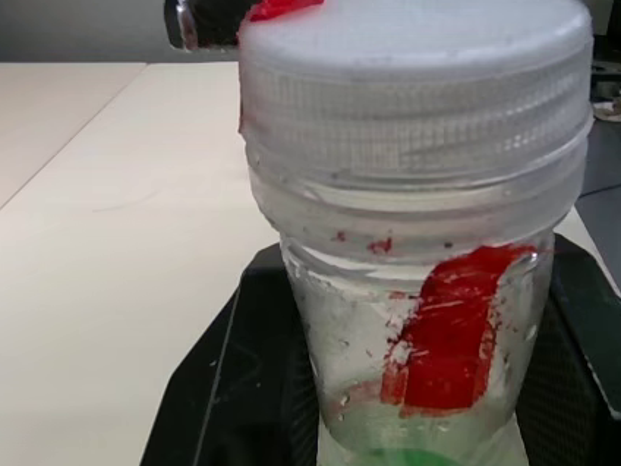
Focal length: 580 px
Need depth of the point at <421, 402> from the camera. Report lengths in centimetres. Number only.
6.6
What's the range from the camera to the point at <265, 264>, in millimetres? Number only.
76
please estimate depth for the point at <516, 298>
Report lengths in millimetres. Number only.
60
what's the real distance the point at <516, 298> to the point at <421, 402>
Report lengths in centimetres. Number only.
1.6
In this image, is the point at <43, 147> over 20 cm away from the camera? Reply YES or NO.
YES
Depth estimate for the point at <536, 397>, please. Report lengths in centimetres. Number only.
6.9
